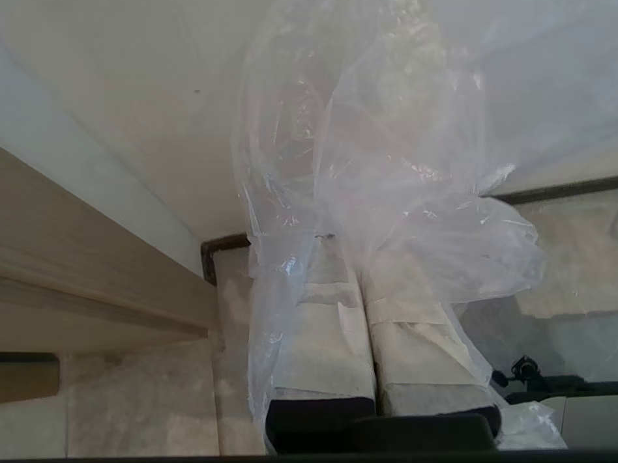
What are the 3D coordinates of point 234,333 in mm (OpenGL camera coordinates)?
(-125, -173, -716)

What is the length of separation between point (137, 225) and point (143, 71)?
18.6cm

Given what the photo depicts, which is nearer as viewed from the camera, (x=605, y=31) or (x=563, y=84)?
(x=605, y=31)

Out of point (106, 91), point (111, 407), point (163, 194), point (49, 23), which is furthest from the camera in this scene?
point (111, 407)

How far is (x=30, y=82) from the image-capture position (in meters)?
0.305

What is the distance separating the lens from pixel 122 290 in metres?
0.381

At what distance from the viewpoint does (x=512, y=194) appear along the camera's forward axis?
0.748 m

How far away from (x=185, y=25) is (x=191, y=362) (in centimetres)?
55.6

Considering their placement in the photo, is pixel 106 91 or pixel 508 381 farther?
pixel 508 381

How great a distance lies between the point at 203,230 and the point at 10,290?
40.8cm

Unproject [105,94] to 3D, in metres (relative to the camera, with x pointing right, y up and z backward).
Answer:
(-0.160, 0.108, -0.337)

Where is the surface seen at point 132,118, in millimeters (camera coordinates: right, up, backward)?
(-154, 98, -372)

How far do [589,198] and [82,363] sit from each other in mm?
937

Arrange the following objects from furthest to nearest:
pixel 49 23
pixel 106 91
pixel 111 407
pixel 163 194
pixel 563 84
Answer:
pixel 111 407 > pixel 163 194 > pixel 563 84 > pixel 106 91 > pixel 49 23

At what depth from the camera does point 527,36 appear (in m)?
0.347

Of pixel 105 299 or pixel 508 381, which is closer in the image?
pixel 105 299

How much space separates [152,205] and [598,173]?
0.714 metres

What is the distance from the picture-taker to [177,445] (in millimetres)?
662

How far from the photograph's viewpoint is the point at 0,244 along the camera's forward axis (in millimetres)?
239

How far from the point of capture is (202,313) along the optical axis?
633mm

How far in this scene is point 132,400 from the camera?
26.94 inches

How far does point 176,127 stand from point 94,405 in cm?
52.6

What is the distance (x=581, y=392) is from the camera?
437mm
